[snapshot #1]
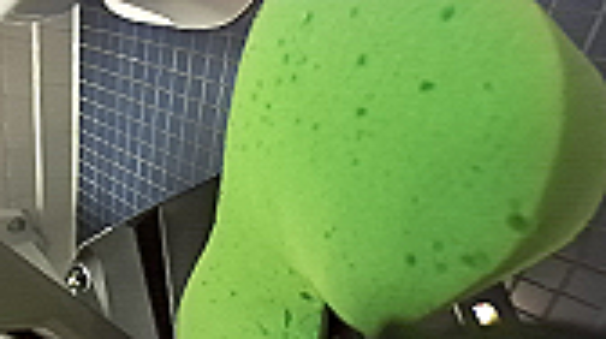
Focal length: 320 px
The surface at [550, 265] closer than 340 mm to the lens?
no
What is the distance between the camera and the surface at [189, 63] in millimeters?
765 mm.
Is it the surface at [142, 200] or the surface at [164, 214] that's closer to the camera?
The surface at [164, 214], by the look of it.
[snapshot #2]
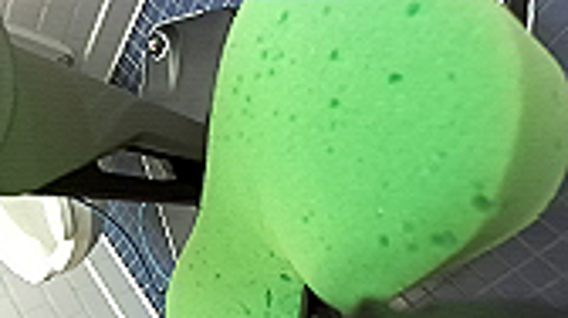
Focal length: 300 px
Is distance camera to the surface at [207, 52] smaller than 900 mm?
yes
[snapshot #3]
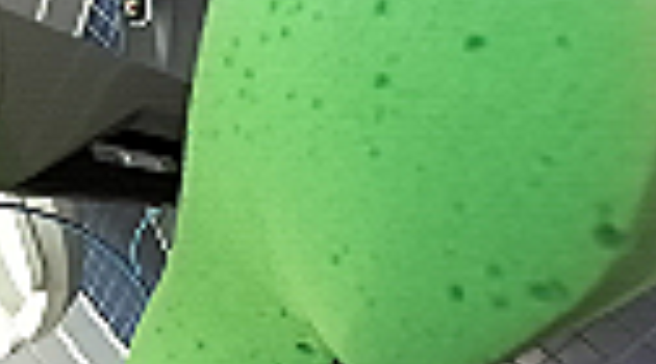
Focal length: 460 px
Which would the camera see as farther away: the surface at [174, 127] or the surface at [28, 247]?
The surface at [28, 247] lies farther out.
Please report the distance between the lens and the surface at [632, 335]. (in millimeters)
Roughly 490 mm from the viewpoint.
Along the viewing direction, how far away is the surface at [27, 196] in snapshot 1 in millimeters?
Close to 1025 mm.
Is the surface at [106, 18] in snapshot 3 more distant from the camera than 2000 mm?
no
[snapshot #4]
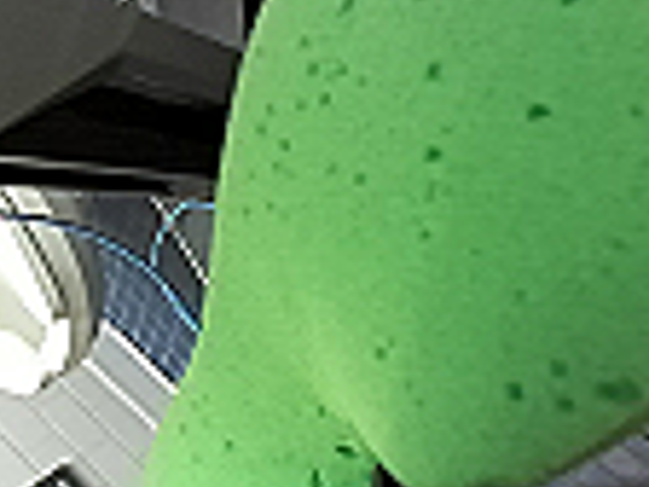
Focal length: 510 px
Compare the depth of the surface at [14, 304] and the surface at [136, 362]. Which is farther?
The surface at [136, 362] is deeper.
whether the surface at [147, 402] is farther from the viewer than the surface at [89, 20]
yes
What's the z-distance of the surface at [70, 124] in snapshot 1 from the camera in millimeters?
Around 1071 mm.
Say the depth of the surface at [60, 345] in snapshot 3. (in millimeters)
It's about 1146 mm away.
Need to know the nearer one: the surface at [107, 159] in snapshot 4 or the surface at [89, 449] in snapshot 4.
the surface at [107, 159] in snapshot 4
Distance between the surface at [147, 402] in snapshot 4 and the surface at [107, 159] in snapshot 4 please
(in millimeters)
It's about 1118 mm.
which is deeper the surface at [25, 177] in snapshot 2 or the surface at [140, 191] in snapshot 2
That would be the surface at [140, 191] in snapshot 2.
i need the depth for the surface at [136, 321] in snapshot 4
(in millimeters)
1212 mm from the camera.
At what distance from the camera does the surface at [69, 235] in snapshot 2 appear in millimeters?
That's 609 mm.
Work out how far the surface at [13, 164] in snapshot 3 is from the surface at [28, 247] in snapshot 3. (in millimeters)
About 533 mm, straight-line.
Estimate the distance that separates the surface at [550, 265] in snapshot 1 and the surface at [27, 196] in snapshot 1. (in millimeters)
Approximately 1377 mm.
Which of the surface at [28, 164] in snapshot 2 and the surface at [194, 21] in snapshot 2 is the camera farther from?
I think the surface at [194, 21] in snapshot 2.
